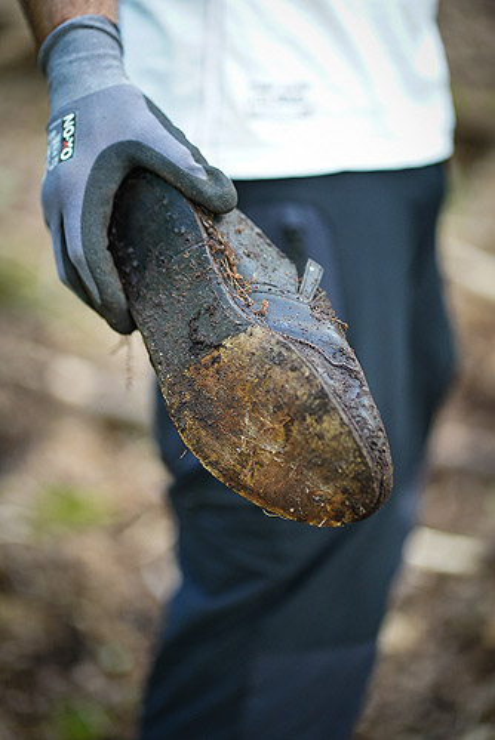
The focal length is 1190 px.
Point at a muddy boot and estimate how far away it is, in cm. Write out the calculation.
Location: (249, 357)
Endpoints: (128, 179), (356, 520)
Size in the image = sqrt((356 - 128)**2 + (520 - 179)**2) = 410 px
Real size ~ 25.0 cm
Depth = focal length * real size / size in the image = 1190 * 25.0 / 410 = 72.6 cm
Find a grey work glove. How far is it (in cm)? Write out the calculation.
Location: (104, 157)
Endpoints: (95, 15), (122, 332)
Size in the image = sqrt((122 - 95)**2 + (332 - 15)**2) = 318 px
Real size ~ 20.8 cm
Depth = focal length * real size / size in the image = 1190 * 20.8 / 318 = 77.8 cm
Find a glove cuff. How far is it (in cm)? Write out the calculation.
Location: (82, 58)
Endpoints: (51, 110), (111, 22)
Size in the image = sqrt((111 - 51)**2 + (110 - 22)**2) = 107 px
Real size ~ 7.2 cm
Depth = focal length * real size / size in the image = 1190 * 7.2 / 107 = 80.1 cm
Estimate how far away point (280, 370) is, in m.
0.702
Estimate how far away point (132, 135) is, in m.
0.765
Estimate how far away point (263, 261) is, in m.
0.786
